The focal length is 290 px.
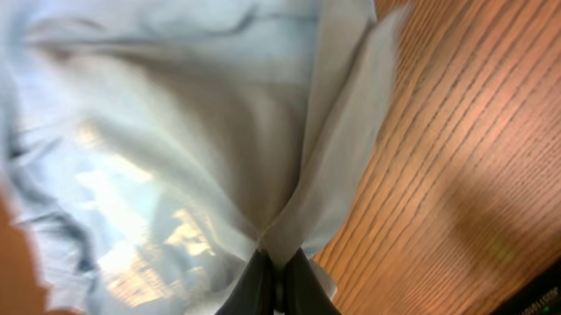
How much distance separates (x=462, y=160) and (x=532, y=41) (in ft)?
0.305

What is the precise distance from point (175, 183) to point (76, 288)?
0.851ft

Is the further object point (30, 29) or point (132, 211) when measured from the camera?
point (132, 211)

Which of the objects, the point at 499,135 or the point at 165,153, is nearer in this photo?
the point at 499,135

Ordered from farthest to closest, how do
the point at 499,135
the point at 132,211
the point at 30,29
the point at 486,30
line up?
the point at 132,211 > the point at 30,29 > the point at 499,135 > the point at 486,30

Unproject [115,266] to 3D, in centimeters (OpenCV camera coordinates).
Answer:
(-20.3, 13.7, 35.1)

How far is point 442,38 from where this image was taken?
0.198 metres

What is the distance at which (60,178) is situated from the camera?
0.988 ft

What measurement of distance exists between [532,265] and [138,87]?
0.381 meters

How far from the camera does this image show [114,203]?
0.303m

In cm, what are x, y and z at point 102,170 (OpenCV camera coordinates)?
(-17.7, 1.4, 28.5)

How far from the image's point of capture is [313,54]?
213mm

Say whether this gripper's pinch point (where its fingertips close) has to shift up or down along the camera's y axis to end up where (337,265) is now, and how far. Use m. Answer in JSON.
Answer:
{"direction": "down", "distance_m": 0.081}

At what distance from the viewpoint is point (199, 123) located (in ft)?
0.802

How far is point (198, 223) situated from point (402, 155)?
8.12 inches

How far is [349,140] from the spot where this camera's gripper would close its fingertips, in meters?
0.157

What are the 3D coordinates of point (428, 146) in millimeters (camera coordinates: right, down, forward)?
(123, -8, 231)

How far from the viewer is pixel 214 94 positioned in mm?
237

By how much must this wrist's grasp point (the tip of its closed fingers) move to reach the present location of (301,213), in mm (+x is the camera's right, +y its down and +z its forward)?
(21, 16, 162)

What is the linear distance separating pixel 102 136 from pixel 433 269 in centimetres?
34.8

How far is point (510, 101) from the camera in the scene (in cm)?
20.7

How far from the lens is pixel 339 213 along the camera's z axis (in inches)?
10.42

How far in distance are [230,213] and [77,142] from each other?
0.542 feet

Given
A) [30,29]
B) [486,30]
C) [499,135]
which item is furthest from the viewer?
[30,29]

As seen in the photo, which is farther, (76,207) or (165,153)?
(76,207)

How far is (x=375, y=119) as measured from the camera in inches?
8.94

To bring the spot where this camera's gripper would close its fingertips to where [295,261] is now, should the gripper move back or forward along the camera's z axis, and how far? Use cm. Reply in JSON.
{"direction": "back", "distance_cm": 1.7}
